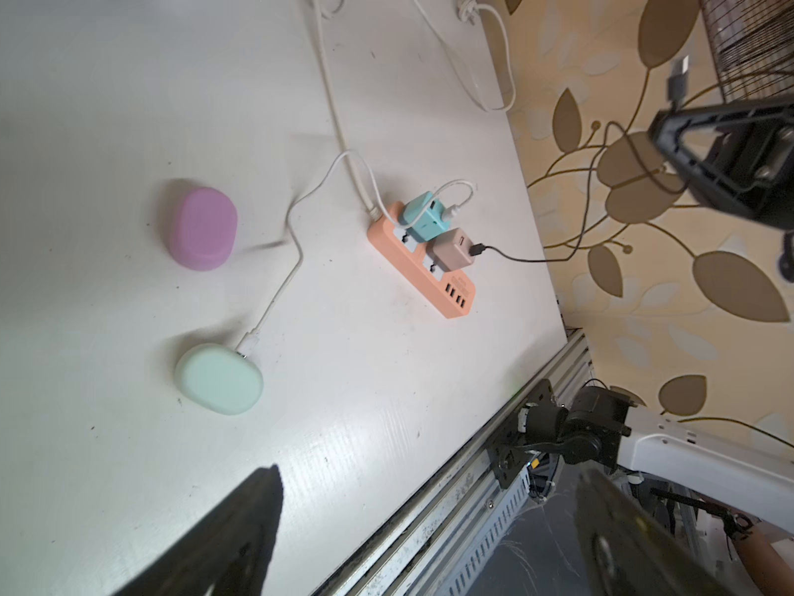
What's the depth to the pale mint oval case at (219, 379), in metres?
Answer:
About 0.238 m.
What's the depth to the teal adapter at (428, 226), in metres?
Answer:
About 0.360 m.
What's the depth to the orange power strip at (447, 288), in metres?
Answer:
About 0.416 m.
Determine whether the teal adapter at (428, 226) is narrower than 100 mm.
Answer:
yes
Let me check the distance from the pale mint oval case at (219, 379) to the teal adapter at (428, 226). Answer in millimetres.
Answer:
They're about 231 mm apart.
